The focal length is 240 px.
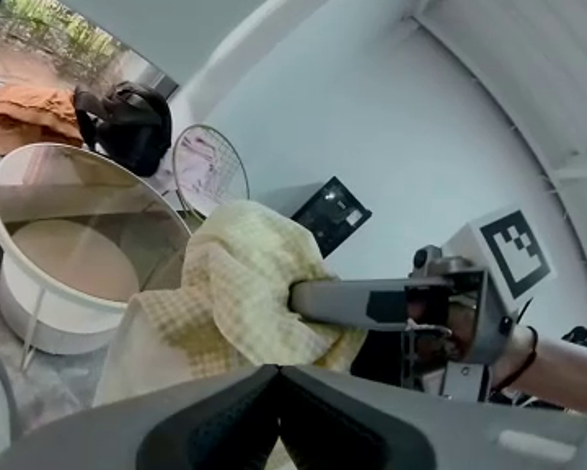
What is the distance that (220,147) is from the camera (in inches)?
50.49

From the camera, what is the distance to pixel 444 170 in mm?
2012

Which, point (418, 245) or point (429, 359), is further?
point (418, 245)

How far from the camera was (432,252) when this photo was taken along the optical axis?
0.664 feet

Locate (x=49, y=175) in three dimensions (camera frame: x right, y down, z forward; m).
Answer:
(-0.766, -0.199, 0.566)

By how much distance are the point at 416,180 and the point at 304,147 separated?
1.026 m

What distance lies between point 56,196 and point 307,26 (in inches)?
53.67

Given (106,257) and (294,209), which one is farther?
(294,209)

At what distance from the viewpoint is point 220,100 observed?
3.562 feet

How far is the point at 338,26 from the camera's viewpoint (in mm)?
1267

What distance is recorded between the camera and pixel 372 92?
2003 mm

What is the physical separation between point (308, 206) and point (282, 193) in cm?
49.3

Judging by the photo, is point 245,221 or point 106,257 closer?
point 245,221

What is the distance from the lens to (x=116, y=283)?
2.323 ft

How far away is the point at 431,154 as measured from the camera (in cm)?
201.6

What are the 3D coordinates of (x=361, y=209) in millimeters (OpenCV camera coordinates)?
(482, -181, 1735)

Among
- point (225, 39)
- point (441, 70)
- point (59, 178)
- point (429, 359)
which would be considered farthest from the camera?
point (441, 70)

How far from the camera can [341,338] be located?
16.6 cm

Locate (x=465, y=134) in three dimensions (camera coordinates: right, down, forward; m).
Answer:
(1.588, -0.927, 1.965)

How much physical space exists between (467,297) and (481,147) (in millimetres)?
2585

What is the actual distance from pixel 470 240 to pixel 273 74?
141.9 centimetres

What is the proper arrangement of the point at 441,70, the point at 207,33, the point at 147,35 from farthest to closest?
1. the point at 441,70
2. the point at 207,33
3. the point at 147,35

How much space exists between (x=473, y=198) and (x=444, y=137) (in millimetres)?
603
